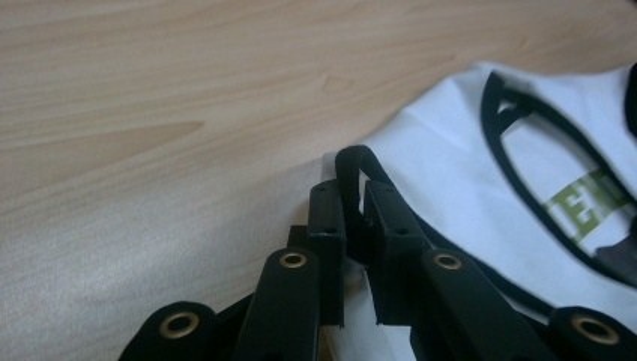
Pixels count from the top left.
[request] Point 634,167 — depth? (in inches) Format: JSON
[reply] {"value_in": 7.6}
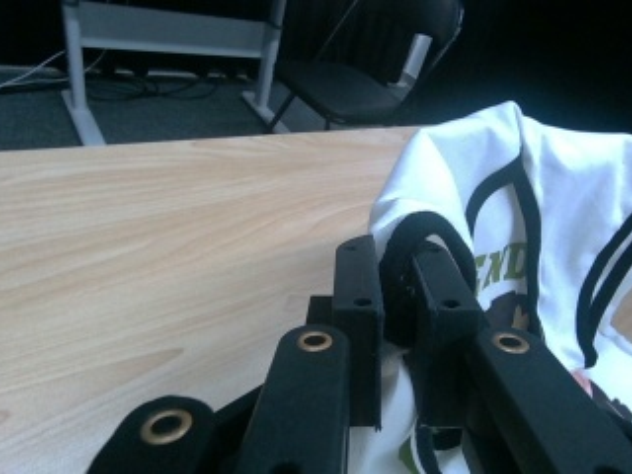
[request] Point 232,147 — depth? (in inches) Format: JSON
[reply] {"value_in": 15.3}
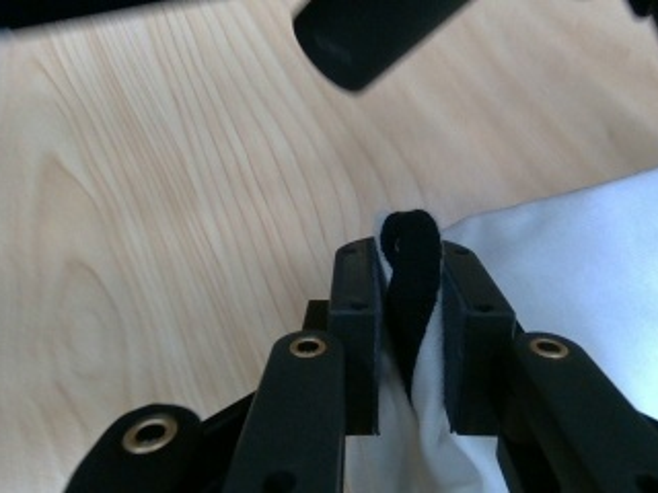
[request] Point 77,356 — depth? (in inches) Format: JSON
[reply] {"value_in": 5.7}
